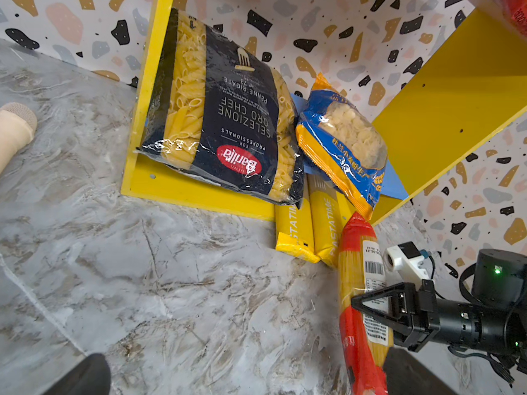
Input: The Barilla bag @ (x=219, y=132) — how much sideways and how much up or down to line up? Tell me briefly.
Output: Correction is 3.0 centimetres left and 2.1 centimetres up.
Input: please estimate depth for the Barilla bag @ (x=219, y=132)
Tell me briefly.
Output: I'd estimate 31.4 centimetres.
